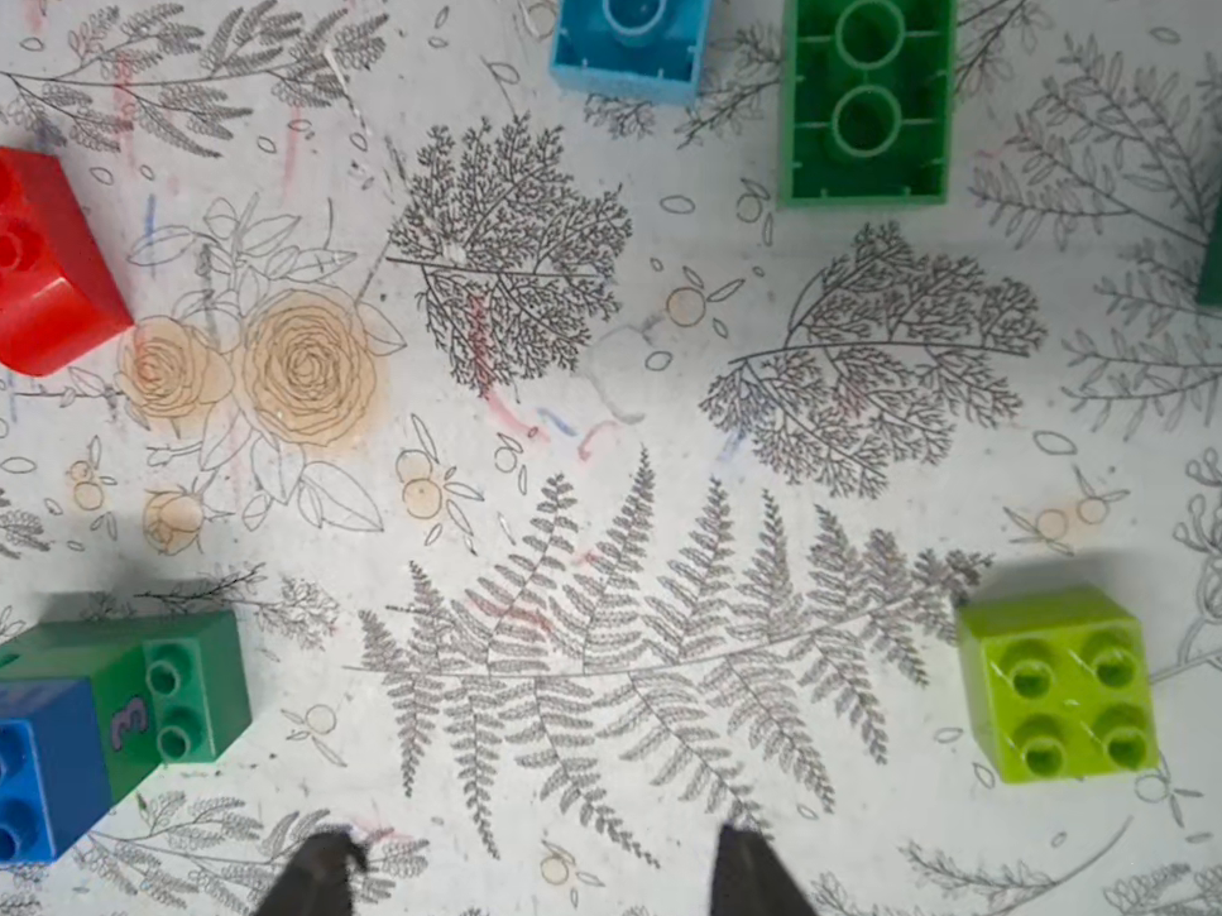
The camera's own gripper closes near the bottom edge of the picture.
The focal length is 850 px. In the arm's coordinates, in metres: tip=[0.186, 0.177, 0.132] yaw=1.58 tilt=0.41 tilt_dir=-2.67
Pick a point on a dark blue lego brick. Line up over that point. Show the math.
Dark blue lego brick: at (6, 754)
Where the gripper would land: (628, 561)
Offset right in the image ≈ -0.126 m
Offset up in the image ≈ -0.031 m
Image right, in the arm's axes = (cos(yaw), sin(yaw)) = (cos(1.58), sin(1.58)) = (-0.009, 1.000)
Image up, in the arm's axes = (-sin(yaw), cos(yaw)) = (-1.000, -0.009)
Move = offset right * image right + offset up * image up = -0.126 * (-0.009, 1.000) + (-0.031) * (-1.000, -0.009) = (0.032, -0.126) m
Goal = tip + move = (0.186, 0.177) + (0.032, -0.126) = (0.218, 0.051) m
Distance to move = sqrt(0.032^2 + (-0.126)^2) = 0.130 m
Lined up to begin with (within 0.02 m)? 0.130 >= 0.02, so no
